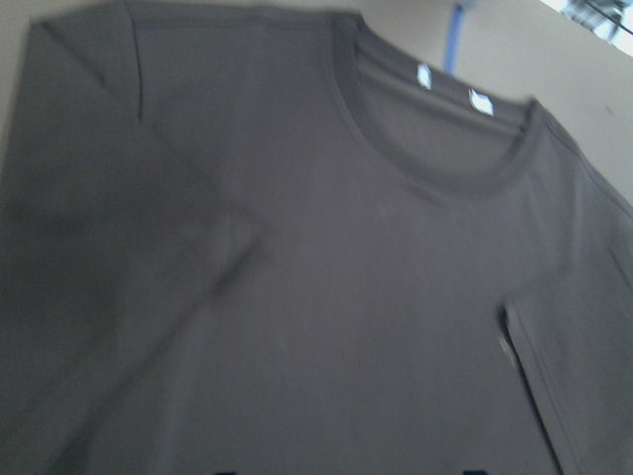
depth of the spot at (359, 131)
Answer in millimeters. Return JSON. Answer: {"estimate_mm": 313}
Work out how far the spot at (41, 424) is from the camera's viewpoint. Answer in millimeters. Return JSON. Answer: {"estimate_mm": 203}
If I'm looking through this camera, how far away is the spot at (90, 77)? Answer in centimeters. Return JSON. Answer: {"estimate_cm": 24.6}
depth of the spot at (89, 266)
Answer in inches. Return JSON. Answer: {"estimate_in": 9.0}
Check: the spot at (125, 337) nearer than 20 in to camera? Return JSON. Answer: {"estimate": true}
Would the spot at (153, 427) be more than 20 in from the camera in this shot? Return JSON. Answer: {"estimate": false}
